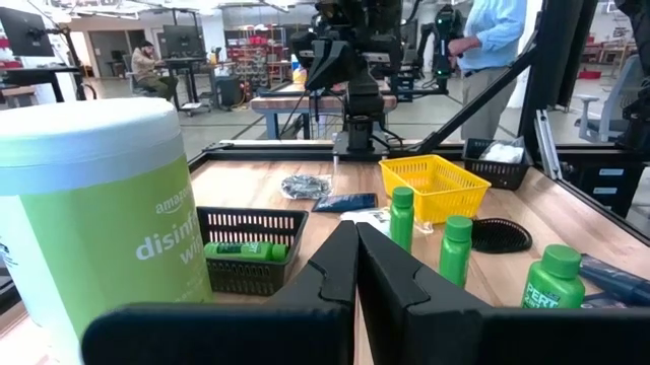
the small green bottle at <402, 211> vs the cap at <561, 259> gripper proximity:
the cap
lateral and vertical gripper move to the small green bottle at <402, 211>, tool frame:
0.073 m right / 0.098 m down
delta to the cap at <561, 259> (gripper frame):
0.166 m right / 0.081 m down / 0.116 m forward
